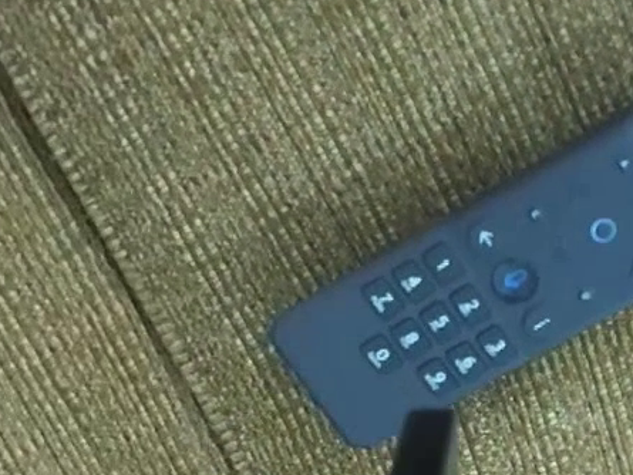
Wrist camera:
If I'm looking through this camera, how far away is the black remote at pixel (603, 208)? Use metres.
Approximately 0.26 m.
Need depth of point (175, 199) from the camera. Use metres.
About 0.30 m.
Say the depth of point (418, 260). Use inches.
Its depth is about 11 in.
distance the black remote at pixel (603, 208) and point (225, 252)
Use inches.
About 4 in.
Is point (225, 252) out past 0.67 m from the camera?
no
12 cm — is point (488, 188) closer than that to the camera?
no
